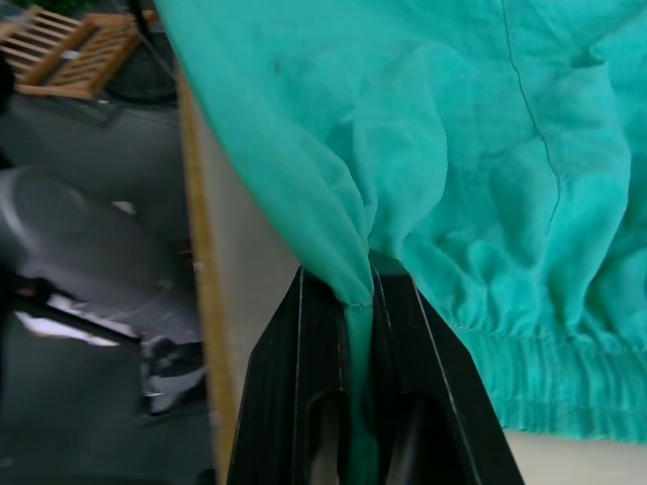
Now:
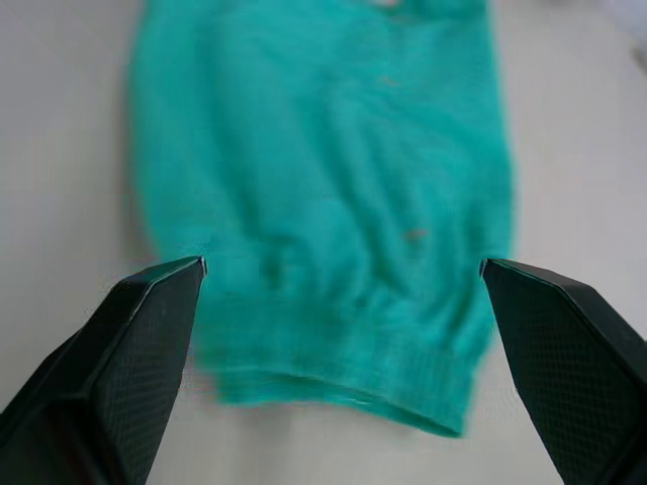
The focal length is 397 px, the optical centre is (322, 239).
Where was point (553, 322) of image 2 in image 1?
on the gripper
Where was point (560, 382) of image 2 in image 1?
on the gripper
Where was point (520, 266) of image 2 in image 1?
on the gripper
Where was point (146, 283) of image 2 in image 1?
on the gripper
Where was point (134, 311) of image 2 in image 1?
on the gripper
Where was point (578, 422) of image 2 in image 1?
on the gripper
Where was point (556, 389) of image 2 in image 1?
on the gripper
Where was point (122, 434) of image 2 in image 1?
on the gripper
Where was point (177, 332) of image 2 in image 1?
on the gripper
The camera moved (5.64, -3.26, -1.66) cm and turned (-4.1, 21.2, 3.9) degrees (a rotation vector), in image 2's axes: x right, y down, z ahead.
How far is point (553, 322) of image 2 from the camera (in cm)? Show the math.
Match in image 1: it moves with the camera, so can't triangulate
Depth ≈ 7.2 cm
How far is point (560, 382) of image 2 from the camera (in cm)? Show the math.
Match in image 1: it moves with the camera, so can't triangulate
Depth ≈ 6.9 cm
